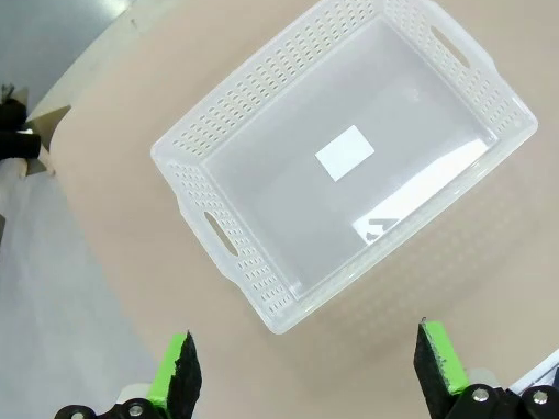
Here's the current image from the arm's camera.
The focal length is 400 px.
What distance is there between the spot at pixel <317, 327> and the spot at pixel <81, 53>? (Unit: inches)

67.3 inches

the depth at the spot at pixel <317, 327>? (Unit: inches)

15.5 inches

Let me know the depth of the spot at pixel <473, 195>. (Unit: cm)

35.4 centimetres

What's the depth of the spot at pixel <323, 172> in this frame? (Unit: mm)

397 millimetres

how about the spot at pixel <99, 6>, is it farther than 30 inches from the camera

yep

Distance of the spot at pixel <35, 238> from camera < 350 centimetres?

yep

